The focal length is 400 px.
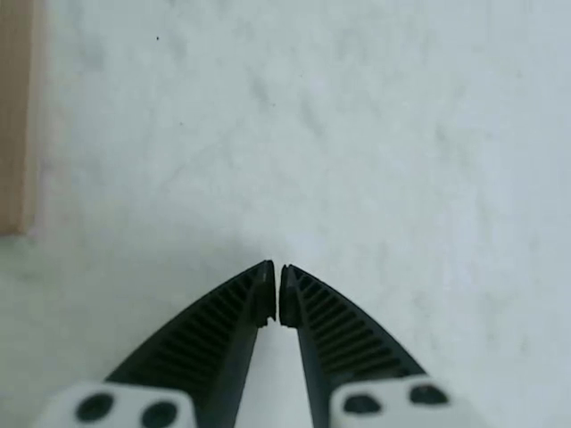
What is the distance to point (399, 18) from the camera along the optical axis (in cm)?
18.0

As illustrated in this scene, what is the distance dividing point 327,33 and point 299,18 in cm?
1.3

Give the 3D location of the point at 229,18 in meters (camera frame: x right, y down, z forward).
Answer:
(-0.025, -0.076, 0.156)

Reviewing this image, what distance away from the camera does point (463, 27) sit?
0.626 ft

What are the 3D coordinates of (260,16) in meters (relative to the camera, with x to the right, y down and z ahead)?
(-0.013, -0.078, 0.159)

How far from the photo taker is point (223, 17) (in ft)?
0.51

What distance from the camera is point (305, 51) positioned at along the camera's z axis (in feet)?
0.54

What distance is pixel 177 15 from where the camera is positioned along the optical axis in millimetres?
151

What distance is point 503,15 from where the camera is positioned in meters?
0.20

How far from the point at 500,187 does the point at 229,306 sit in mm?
153

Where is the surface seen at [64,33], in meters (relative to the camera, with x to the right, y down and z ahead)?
(-0.081, -0.064, 0.142)

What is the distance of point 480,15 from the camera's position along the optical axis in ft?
0.64

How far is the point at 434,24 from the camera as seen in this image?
0.19 meters

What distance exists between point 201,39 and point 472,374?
0.613 ft

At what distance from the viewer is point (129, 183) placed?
0.15 meters
